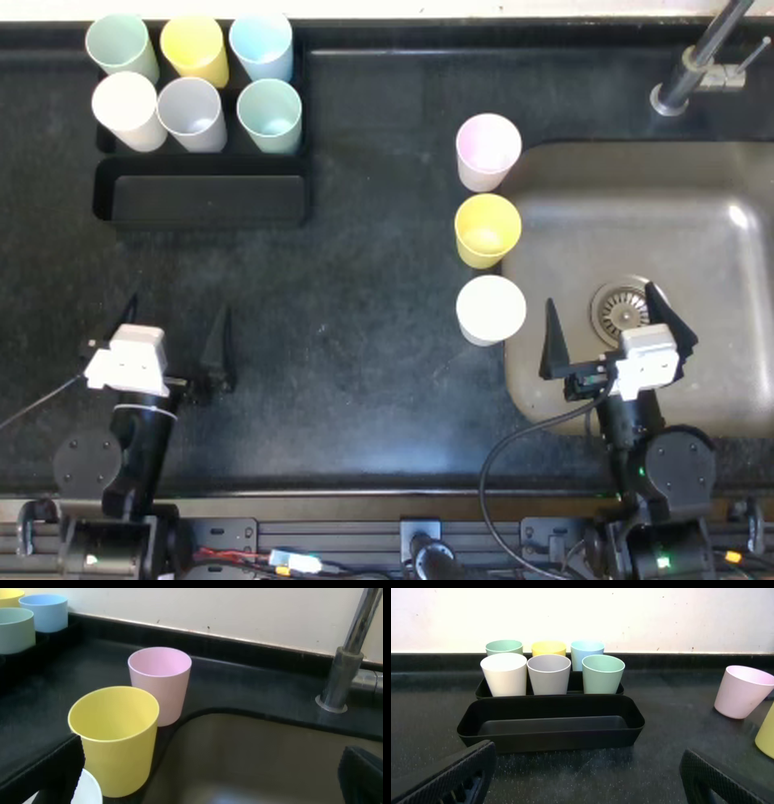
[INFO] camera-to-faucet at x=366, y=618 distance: 14 inches
